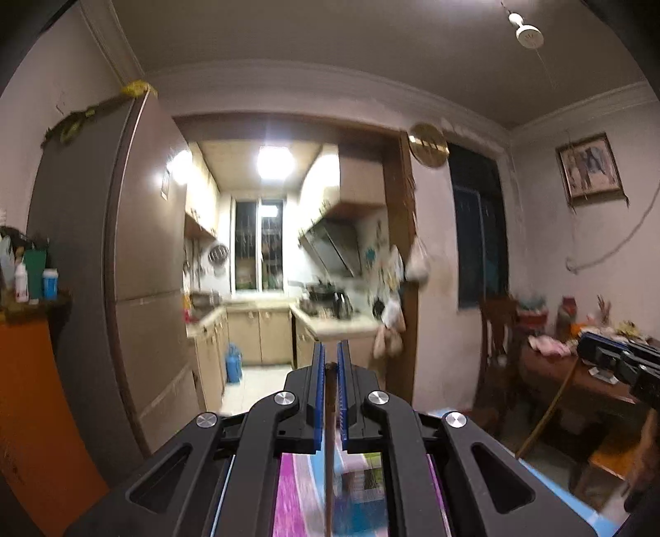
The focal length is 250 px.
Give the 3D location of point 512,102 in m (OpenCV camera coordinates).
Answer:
(1.556, -1.512, 1.307)

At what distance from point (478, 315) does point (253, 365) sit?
2621mm

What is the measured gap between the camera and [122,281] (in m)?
0.566

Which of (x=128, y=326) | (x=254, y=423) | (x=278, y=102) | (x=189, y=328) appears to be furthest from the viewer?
(x=189, y=328)

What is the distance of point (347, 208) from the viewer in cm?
192.8

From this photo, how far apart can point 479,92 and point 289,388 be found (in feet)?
7.594

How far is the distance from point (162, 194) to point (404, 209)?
138.8 cm

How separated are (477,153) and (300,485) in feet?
8.644

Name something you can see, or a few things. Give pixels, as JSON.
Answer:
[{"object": "dark brown chopstick", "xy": [329, 434]}]

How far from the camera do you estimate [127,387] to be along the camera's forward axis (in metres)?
0.531

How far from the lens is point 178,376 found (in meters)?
0.916

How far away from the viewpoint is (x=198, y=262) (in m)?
3.143

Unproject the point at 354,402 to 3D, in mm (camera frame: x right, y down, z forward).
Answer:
(9, 42, 82)

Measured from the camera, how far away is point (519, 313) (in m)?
1.693

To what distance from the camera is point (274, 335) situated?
3.034 meters

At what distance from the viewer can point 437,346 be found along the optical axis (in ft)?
5.255

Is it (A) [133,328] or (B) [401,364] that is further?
(B) [401,364]

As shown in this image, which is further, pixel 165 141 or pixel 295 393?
pixel 165 141
